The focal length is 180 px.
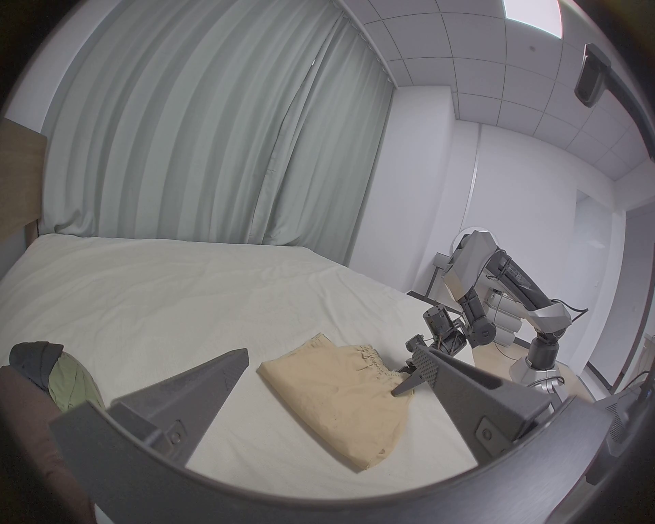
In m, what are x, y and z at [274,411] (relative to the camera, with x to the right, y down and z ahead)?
(-0.086, 0.241, 0.227)

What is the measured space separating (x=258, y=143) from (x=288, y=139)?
0.22m

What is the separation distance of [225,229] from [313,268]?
2.191ft

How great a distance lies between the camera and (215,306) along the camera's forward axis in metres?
0.44

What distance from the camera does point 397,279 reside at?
2.00 metres

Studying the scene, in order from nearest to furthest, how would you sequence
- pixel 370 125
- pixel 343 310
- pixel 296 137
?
pixel 343 310 → pixel 296 137 → pixel 370 125

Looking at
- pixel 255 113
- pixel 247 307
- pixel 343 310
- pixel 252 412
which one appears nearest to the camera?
pixel 252 412

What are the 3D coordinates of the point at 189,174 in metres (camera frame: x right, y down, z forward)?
(-0.778, -0.494, 0.779)

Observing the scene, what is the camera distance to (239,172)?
1.02m

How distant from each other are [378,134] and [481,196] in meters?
1.67

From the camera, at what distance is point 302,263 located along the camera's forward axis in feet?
3.74

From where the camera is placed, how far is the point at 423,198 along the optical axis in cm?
179.7

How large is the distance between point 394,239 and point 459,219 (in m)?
1.12

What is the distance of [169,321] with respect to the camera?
0.31m

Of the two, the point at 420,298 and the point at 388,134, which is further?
the point at 420,298

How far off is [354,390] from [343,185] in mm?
1810

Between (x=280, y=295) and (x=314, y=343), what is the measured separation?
268mm

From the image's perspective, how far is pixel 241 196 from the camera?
1.11 metres

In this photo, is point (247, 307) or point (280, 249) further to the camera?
point (280, 249)

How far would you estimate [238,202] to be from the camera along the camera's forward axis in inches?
43.97

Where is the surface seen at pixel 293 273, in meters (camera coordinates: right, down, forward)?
(-0.170, 0.058, 0.897)

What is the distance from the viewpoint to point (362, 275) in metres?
1.30

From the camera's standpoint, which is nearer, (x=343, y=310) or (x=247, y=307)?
(x=247, y=307)
